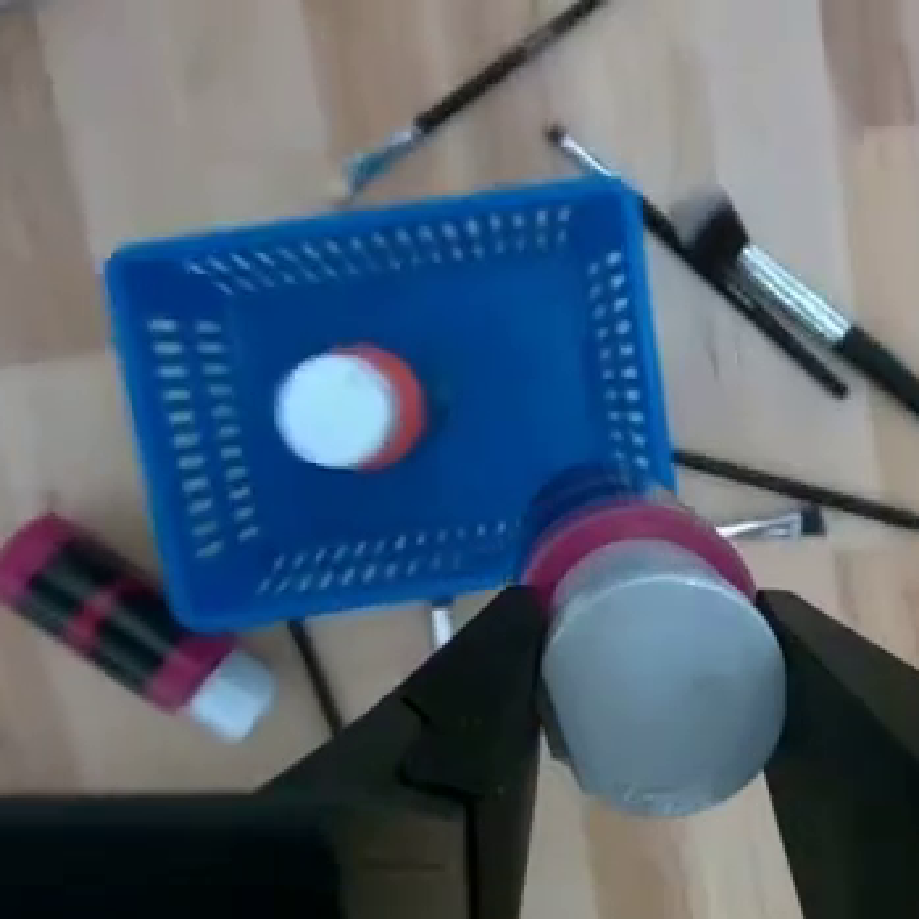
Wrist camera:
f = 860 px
- Could a hand that only just wraps around the white cap @ column 233, row 699 manage to wrap around the blue square rack @ column 483, row 280? Answer in JSON.
- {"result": "no"}
- In the sentence 'the white cap @ column 233, row 699 is ___ than the blue square rack @ column 483, row 280', which word makes the sentence true, bigger or smaller? Answer in JSON.
- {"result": "smaller"}
